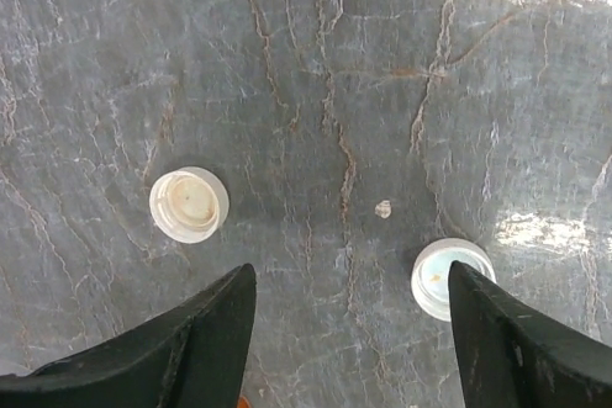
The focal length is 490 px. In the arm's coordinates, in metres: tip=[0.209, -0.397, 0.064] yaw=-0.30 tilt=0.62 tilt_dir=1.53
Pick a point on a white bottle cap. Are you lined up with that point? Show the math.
White bottle cap: at (190, 200)
Where the gripper would land if lowered vertically: (376, 224)
Offset right in the image ≈ -0.078 m
Offset up in the image ≈ 0.009 m
Image right, in the arm's axes = (cos(yaw), sin(yaw)) = (cos(-0.30), sin(-0.30)) = (0.955, -0.296)
Image up, in the arm's axes = (-sin(yaw), cos(yaw)) = (0.296, 0.955)
Move = offset right * image right + offset up * image up = -0.078 * (0.955, -0.296) + 0.009 * (0.296, 0.955) = (-0.072, 0.032) m
Target = tip + move = (0.209, -0.397) + (-0.072, 0.032) = (0.137, -0.365) m
Distance to move = sqrt((-0.072)^2 + 0.032^2) = 0.079 m
Lined up (within 0.02 m)? 0.079 >= 0.02, so no
